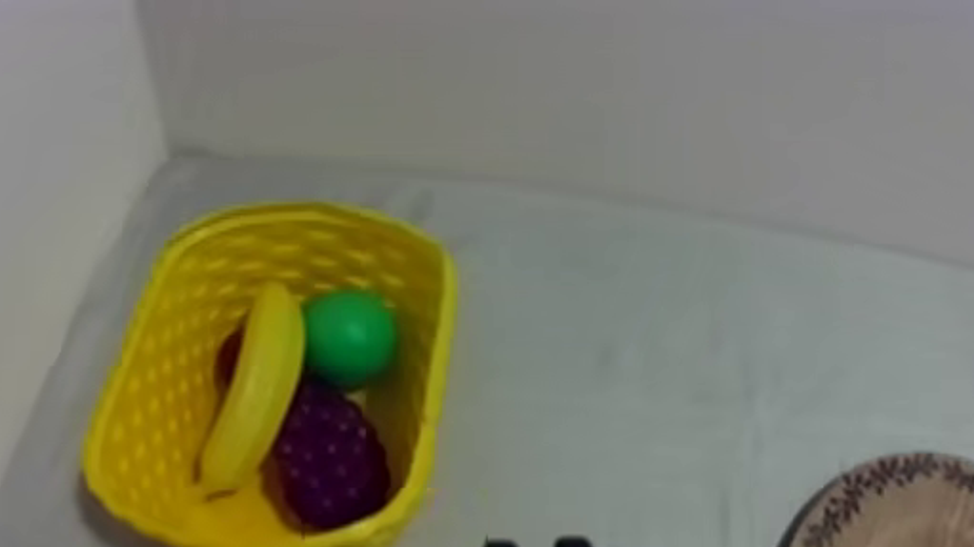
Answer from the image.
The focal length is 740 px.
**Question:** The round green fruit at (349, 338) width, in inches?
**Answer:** Approx. 2.3 in

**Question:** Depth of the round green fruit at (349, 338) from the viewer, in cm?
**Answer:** Approx. 44.7 cm

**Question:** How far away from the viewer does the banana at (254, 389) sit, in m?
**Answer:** Approx. 0.410 m

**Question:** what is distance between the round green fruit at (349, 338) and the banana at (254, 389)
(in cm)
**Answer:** Approx. 6.9 cm

